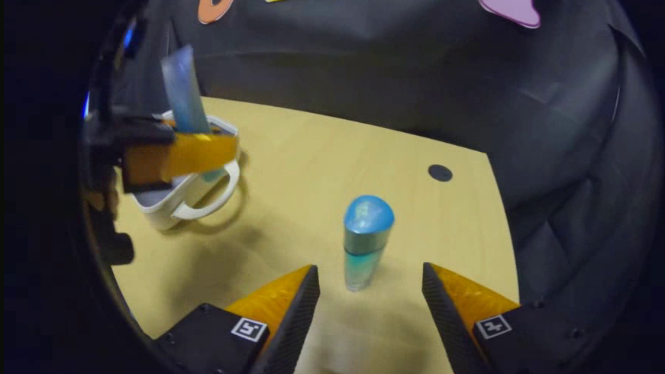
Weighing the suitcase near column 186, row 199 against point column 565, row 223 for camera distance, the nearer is the suitcase near column 186, row 199.
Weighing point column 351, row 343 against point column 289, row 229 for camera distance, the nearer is point column 351, row 343.
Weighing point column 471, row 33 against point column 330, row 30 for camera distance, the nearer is point column 471, row 33.
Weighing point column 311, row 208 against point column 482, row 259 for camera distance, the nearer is point column 482, row 259.
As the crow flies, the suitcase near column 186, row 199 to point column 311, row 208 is 21 cm.
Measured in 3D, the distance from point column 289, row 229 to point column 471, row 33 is 60 cm.
